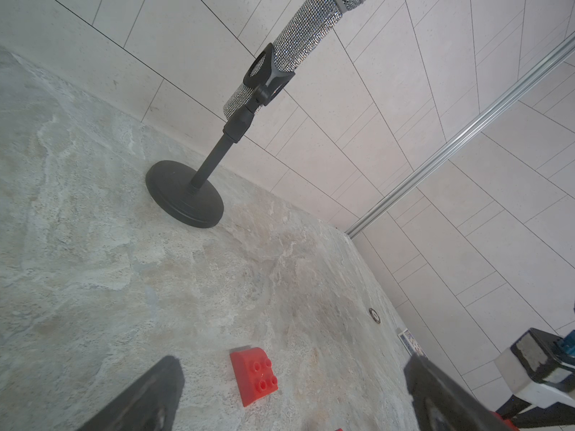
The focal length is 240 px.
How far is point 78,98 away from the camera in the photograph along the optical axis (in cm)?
32.4

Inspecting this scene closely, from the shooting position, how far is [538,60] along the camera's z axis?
0.665 m

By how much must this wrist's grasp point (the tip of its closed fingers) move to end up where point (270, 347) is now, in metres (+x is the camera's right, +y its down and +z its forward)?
(-0.024, 0.091, 0.183)

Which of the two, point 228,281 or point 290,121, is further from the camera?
point 290,121

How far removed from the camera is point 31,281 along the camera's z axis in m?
0.169

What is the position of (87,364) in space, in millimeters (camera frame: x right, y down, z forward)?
(-130, 91, 159)

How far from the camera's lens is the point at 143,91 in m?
0.388

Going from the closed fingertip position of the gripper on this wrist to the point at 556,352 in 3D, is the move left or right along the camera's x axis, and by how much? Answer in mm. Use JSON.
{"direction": "right", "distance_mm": 216}

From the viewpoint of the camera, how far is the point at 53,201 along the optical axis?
0.215 metres

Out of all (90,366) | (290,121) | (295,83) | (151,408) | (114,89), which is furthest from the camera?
(290,121)

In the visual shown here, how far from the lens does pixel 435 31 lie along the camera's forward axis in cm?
49.8

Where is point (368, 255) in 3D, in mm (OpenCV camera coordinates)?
(301, 142, 875)

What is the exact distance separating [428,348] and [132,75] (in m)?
0.913

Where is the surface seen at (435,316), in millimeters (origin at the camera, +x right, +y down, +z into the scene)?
(448, 286, 698)

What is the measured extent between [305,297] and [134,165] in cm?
30.3

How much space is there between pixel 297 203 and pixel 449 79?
1.591 ft

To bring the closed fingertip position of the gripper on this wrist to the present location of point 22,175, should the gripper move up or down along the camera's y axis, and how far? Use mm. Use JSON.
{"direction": "up", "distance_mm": 85}

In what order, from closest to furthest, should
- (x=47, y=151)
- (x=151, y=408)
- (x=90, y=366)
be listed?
(x=151, y=408), (x=90, y=366), (x=47, y=151)

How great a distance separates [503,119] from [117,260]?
1.010 m

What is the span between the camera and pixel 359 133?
61.6 cm

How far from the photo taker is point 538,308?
1.845 ft

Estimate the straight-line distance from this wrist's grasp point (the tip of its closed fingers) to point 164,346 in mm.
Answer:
156

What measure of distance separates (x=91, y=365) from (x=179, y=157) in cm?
30.4

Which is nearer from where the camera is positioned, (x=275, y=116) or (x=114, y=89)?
(x=114, y=89)

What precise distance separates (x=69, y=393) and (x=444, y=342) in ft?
2.688

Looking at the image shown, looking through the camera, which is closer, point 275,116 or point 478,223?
point 275,116

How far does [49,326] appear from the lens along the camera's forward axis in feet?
0.524
